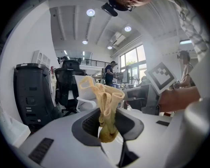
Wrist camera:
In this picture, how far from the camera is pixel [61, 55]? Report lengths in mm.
Maybe 4304 millimetres.
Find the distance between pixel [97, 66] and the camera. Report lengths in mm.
That's 5555 millimetres.
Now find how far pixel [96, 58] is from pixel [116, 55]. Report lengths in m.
Best guess: 2.490 metres.
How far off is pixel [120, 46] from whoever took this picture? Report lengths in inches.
It's roughly 181.8 inches from the lens.
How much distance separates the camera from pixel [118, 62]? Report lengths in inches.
Somewhere near 221.8 inches.
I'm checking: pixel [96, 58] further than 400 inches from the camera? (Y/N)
N
